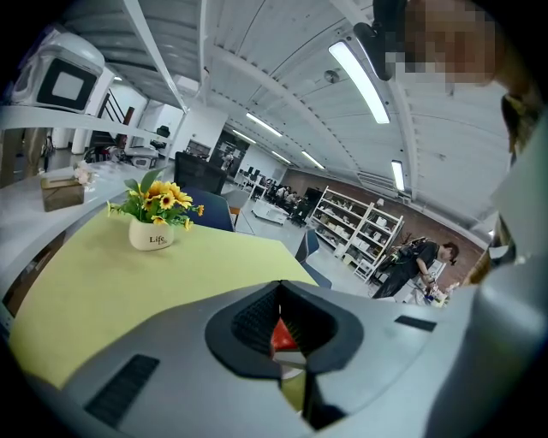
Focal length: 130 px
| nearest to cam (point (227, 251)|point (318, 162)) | Point (227, 251) |
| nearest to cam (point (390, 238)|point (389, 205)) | Point (390, 238) |
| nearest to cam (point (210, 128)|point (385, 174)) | Point (385, 174) |
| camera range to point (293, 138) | 4.30 metres |
